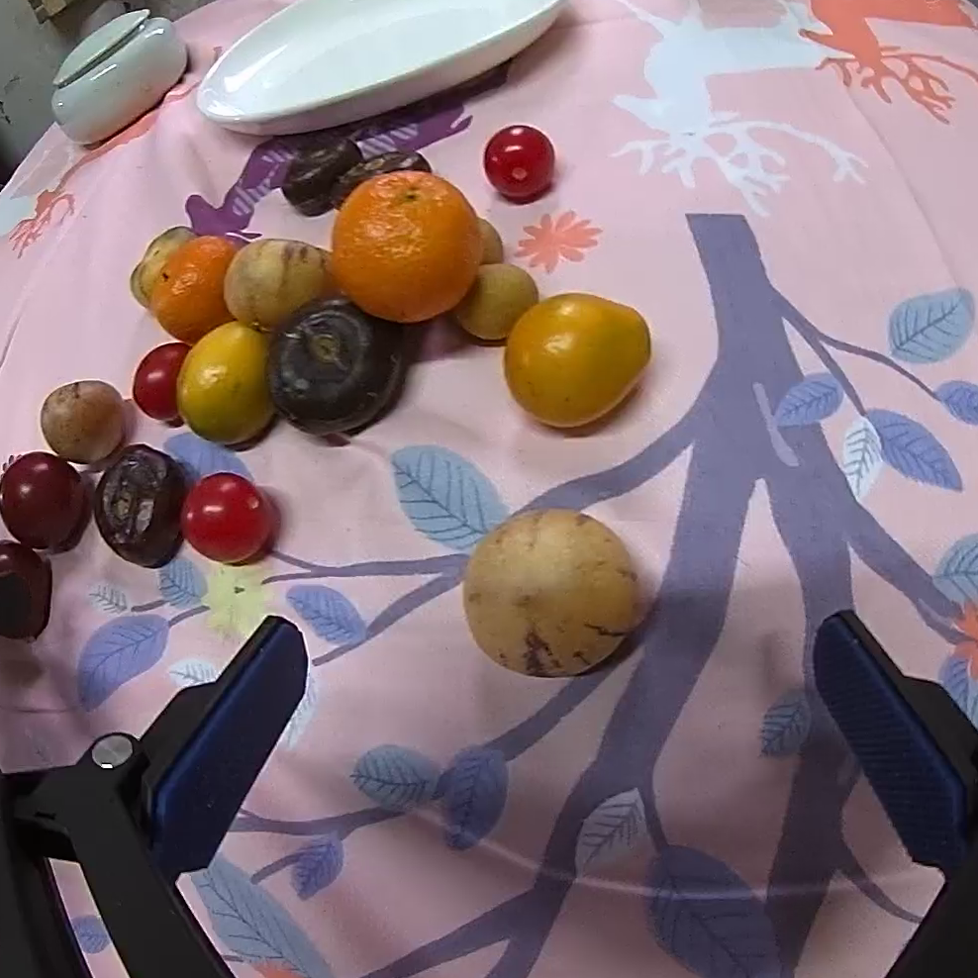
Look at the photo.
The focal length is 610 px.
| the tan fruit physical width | 4.3 cm |
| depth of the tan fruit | 13.2 cm |
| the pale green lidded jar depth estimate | 33.0 cm |
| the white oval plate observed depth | 34.1 cm |
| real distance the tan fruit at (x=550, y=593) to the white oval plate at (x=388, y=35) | 39.9 cm |
